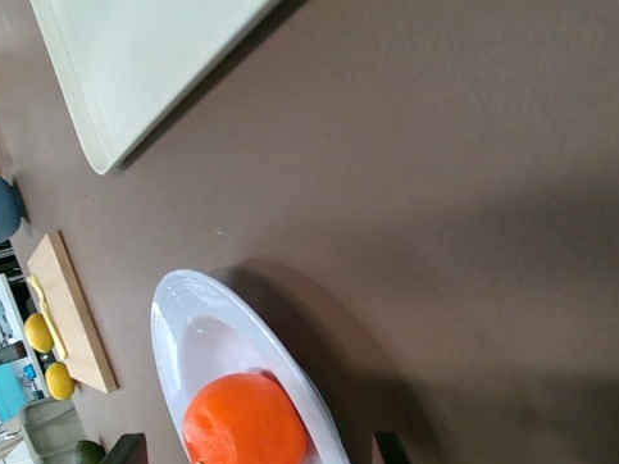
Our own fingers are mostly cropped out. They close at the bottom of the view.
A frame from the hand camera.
Query: How far is the fingertip position from the plate at (208, 336)? Reply in plain English.
Result: The distance separating the plate at (208, 336) from the fingertips is 16.2 centimetres.
Query: How far is the orange at (242, 427) laterally from where the fingertips are? Reply in plain English.
Result: With respect to the gripper tips, the lateral displacement of the orange at (242, 427) is 1.4 centimetres to the left.
Query: Teleop check — nudging the hand 3.9 centimetres forward, would it still be short of the orange at (242, 427)? Yes or no?
Result: yes
